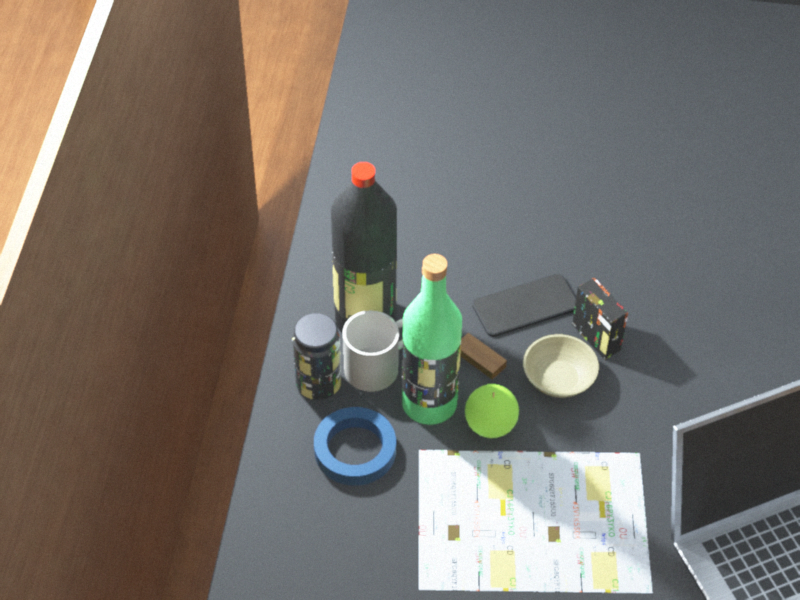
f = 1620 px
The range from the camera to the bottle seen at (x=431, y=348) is 2.08 m.
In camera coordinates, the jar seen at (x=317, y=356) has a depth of 2.15 m.
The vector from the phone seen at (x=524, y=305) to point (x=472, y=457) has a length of 0.27 m.
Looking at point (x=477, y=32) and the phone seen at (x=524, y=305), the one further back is point (x=477, y=32).
